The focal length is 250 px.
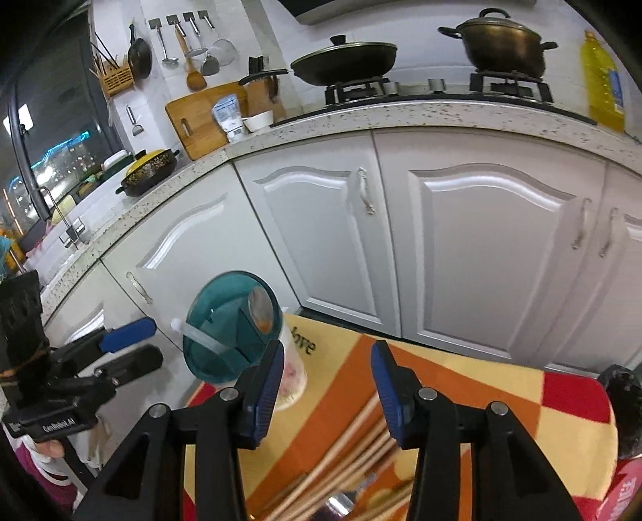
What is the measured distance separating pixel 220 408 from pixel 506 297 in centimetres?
60.1

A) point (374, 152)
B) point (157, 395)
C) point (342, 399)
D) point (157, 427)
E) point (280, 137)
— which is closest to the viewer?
point (157, 427)

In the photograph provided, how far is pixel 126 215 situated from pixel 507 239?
32.21 inches

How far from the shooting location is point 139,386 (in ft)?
1.742

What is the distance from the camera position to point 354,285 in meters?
0.763

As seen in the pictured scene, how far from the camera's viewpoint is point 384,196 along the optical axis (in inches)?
19.06

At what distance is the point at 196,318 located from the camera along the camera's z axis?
10.40 inches

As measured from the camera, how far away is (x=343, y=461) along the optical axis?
21.4cm

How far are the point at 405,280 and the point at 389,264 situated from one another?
63mm

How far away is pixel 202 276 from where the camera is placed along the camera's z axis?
670 millimetres

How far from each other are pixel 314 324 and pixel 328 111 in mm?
473

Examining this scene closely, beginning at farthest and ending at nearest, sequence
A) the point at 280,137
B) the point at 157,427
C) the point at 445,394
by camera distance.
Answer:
the point at 280,137 → the point at 445,394 → the point at 157,427

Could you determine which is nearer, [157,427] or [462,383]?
[157,427]

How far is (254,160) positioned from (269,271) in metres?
0.418

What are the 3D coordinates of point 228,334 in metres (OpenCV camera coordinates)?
(-0.115, 0.061, 0.282)

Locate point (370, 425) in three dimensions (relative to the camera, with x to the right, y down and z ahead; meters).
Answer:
(0.053, 0.157, 0.241)

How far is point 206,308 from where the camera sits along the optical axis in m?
0.275

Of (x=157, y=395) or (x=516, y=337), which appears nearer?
(x=516, y=337)

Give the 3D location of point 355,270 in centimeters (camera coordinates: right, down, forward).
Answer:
(9.2, -4.1, 70.8)

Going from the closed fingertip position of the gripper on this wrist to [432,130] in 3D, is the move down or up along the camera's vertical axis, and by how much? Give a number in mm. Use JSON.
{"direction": "up", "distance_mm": 294}

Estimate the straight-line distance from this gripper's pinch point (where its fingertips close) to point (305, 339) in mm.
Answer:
235

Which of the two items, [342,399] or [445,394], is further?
[342,399]

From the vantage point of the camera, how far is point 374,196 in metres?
0.494

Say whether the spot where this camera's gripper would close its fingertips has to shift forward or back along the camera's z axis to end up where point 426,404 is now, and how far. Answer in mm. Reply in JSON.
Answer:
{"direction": "back", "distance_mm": 58}

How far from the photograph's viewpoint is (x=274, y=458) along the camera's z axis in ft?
0.774

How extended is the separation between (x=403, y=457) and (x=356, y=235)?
50.7cm

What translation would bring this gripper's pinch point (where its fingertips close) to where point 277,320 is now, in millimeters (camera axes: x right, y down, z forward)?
(-45, -2, 102)
